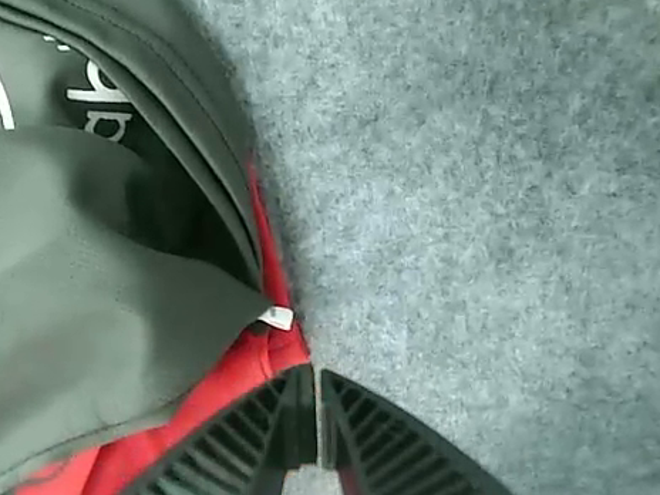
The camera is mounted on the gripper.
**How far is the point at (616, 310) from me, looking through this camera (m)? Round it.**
0.22 meters or so.

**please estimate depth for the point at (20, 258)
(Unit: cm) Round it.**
That's 15 centimeters.

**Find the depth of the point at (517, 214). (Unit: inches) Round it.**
That's 8 inches.

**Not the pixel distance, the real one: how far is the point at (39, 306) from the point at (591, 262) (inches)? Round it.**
I get 7 inches.

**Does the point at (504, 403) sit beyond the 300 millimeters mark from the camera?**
no

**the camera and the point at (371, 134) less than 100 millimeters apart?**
no

